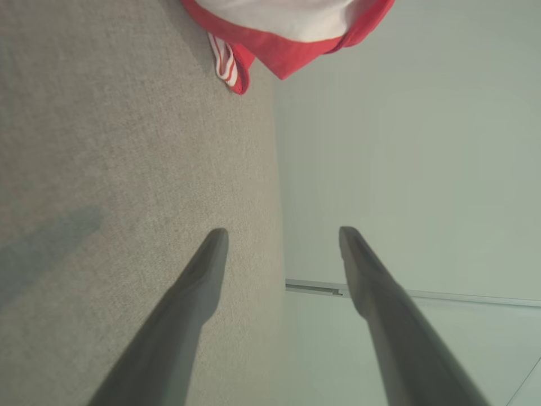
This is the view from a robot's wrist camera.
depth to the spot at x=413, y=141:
61.0cm
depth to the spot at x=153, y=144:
13.9cm
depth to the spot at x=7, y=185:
8.3cm
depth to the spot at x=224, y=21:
14.4cm
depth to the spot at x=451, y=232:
69.6cm
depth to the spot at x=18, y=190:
8.6cm
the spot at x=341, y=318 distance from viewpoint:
98.3cm
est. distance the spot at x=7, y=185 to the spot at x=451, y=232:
82.7cm
